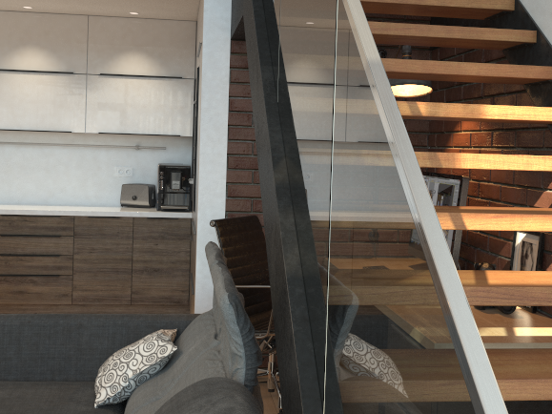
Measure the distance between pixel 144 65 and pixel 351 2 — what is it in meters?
5.43

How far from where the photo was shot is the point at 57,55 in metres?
6.77

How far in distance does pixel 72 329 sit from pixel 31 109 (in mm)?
3617

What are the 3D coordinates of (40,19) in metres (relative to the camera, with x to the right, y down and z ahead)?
(-1.87, -1.49, 6.73)

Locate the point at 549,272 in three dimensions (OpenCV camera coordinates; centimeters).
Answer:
(82, 20, 252)

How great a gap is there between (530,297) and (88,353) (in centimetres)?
204

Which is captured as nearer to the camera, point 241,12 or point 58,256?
point 241,12

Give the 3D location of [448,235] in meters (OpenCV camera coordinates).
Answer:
(0.84, 0.14, 4.08)

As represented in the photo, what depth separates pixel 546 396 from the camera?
6.51ft

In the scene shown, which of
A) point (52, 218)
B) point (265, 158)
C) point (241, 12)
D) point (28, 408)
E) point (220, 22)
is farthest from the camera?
point (52, 218)

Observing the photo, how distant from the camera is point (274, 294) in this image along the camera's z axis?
7.89 feet

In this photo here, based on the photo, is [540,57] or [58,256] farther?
[58,256]

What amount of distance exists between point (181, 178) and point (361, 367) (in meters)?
5.41

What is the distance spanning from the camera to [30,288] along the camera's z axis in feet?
21.7

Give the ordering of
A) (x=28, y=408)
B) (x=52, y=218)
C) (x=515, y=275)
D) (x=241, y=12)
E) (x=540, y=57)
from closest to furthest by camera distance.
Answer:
(x=515, y=275) → (x=28, y=408) → (x=540, y=57) → (x=241, y=12) → (x=52, y=218)

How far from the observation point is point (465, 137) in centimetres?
437

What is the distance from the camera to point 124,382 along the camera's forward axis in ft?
10.6

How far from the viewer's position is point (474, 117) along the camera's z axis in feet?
9.69

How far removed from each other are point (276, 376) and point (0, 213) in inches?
117

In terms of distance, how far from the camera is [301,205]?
2212 millimetres

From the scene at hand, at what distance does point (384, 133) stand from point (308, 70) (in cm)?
85

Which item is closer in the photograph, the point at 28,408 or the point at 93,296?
the point at 28,408

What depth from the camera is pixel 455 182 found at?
4.07m
